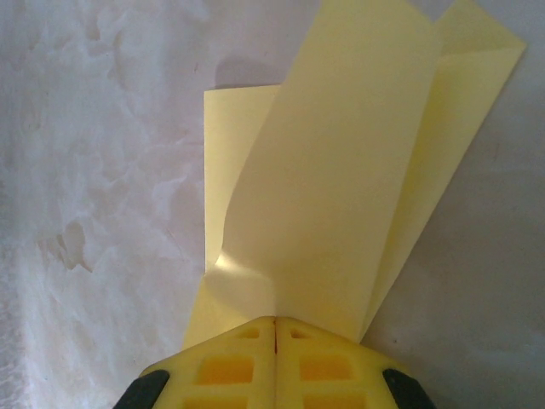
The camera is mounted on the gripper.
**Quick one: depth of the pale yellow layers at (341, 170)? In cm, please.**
Approx. 8.4 cm.

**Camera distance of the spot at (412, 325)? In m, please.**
Approx. 0.071 m.

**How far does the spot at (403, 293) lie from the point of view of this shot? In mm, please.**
Approx. 72 mm.

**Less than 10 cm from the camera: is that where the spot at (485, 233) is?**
Yes.

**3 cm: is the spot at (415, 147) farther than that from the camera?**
Yes.

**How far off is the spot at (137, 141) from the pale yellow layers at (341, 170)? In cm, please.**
Approx. 8.6 cm.

